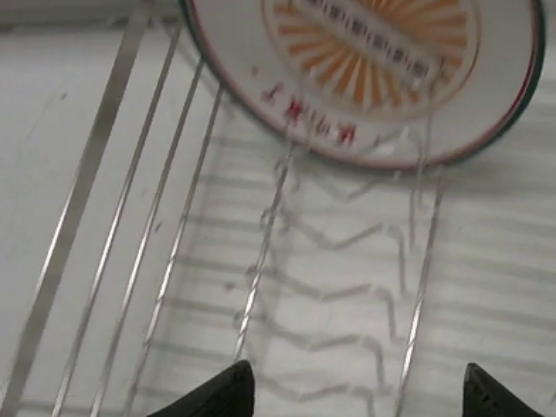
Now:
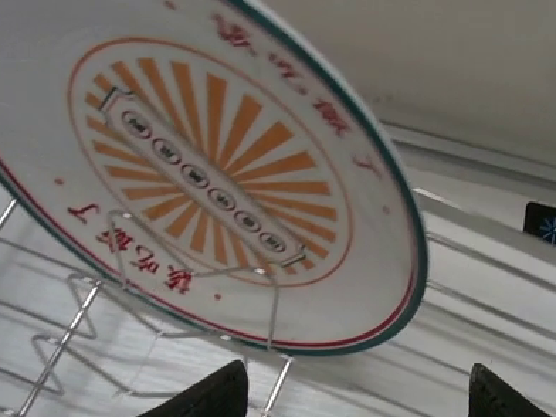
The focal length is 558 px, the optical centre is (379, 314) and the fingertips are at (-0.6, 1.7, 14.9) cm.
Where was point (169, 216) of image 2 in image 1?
[336, 75]
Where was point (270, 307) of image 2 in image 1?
[418, 133]
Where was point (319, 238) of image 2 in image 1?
[455, 48]
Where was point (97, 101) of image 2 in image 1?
out of view
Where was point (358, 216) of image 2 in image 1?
[484, 12]
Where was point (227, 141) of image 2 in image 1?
out of view
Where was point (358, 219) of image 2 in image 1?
[484, 15]
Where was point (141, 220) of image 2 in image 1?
[314, 89]
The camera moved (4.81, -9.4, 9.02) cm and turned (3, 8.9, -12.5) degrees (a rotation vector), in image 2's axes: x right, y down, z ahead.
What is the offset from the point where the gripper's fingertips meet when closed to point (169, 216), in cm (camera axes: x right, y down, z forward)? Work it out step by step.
Match in image 1: (336, 75)
Lens distortion: small
Without the rotation = (336, 75) rotated by (-3, -8.9, 12.5) degrees = (300, 92)
Parallax in x = 300 - 169 = 131 px
Pixels from centre = 300 - 379 = -79 px
Depth = (focal length × move right - pixels from centre × move ahead) / parallax = (558 × 4.81 - (-79) × 9.02) / 131 = (2683.98 - (-712.58)) / 131 = 3396.56 / 131 = 25.9 cm
Right of the camera = (x - centre x) × depth / focal length = (169 - 379) × 25.9 / 558 = -9.7 cm
Down from the camera = (y - centre y) × depth / focal length = (216 - 314) × 25.9 / 558 = -4.5 cm
From the fingertips = (right, down, depth) - fingertips = (-9.7, -4.5, 25.9) - (-0.6, 1.7, 14.9) = (-9.1, -6.2, 11.0) cm
Would the fingertips close on that exact spot? no
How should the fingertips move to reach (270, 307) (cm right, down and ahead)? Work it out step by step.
Match in image 1: (418, 133)
Lens distortion: small
Without the rotation = (418, 133) rotated by (-3, -8.9, 12.5) degrees = (366, 168)
Parallax in y = 168 - 307 = -139 px
Pixels from centre = 168 - 314 = -146 px
Depth = (focal length × move down - pixels from centre × move ahead) / parallax = (558 × (-9.4) - (-146) × 9.02) / (-139) = (-5245.2 - (-1316.92)) / (-139) = -3928.28 / (-139) = 28.3 cm
Right of the camera = (x - centre x) × depth / focal length = (270 - 379) × 28.3 / 558 = -5.5 cm
Down from the camera = (y - centre y) × depth / focal length = (307 - 314) × 28.3 / 558 = -0.4 cm
From the fingertips = (right, down, depth) - fingertips = (-5.5, -0.4, 28.3) - (-0.6, 1.7, 14.9) = (-4.9, -2.1, 13.4) cm
Would the fingertips close on that exact spot? no
